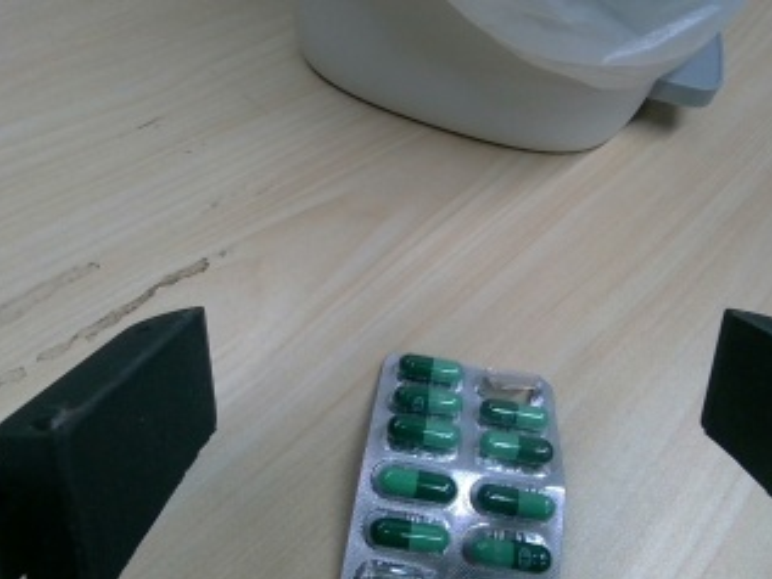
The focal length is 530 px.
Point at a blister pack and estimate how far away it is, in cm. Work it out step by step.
Position in the image: (459, 499)
Endpoints: (362, 467), (563, 482)
Size in the image = √((563 - 362)² + (482 - 467)²) = 202 px
True size ≈ 5.9 cm
Distance = focal length · true size / size in the image = 530 · 5.9 / 202 = 15.5 cm
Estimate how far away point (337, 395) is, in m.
0.171
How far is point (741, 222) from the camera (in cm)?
23.9
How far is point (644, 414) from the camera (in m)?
0.180
